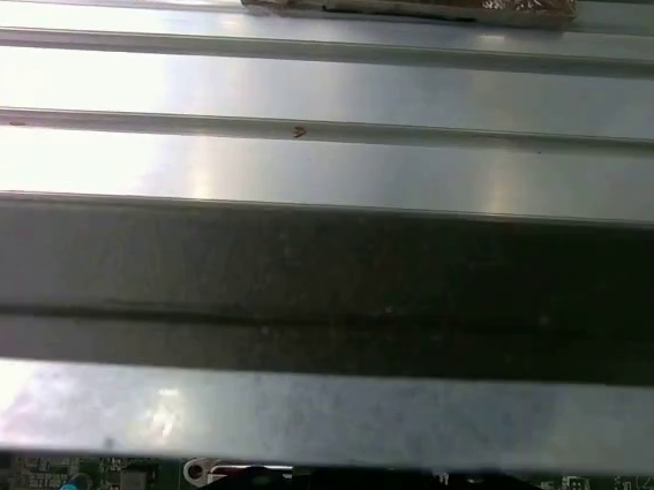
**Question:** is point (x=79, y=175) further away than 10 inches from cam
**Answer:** No.

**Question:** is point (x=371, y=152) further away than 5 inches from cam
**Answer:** Yes.

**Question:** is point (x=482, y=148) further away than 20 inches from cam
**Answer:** No.

